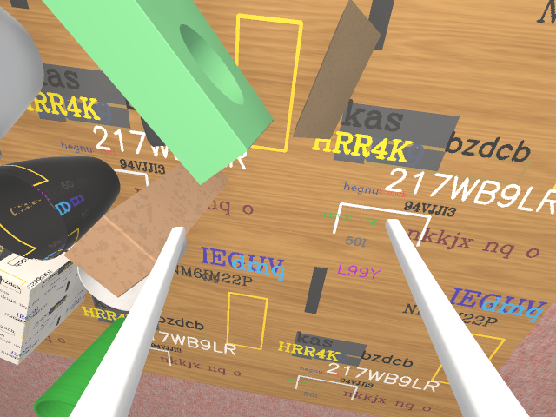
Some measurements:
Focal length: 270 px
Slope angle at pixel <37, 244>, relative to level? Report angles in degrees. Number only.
87
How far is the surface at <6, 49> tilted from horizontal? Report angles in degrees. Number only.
62
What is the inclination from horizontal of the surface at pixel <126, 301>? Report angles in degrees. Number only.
88
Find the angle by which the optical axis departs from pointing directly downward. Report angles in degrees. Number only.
27
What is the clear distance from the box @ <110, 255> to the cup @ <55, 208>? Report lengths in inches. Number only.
2
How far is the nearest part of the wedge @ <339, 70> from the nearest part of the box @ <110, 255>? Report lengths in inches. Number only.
3
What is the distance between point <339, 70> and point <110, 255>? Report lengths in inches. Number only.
7
